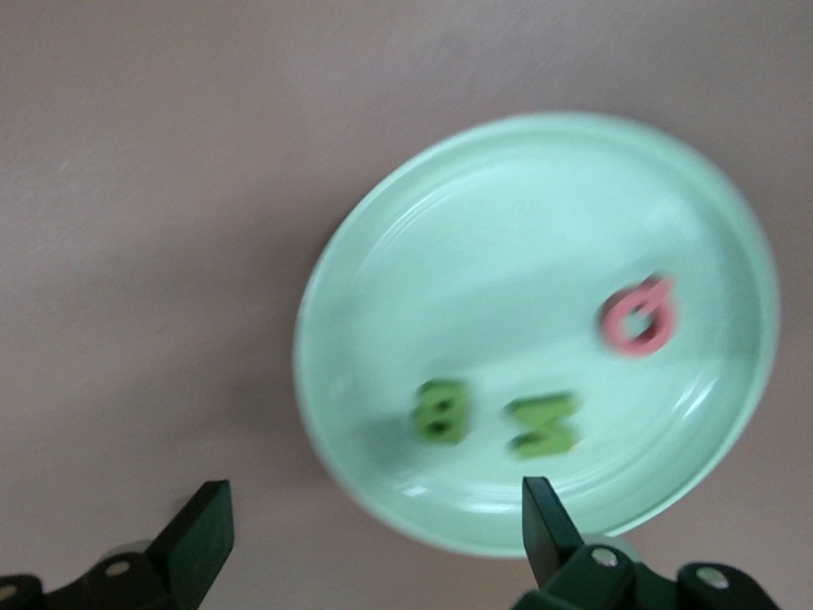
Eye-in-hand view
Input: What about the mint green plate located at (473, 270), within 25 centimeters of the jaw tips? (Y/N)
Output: Y
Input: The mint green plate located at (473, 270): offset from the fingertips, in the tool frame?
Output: right by 3.9 centimeters / up by 6.9 centimeters / forward by 6.1 centimeters
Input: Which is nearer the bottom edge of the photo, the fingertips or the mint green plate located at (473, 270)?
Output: the fingertips
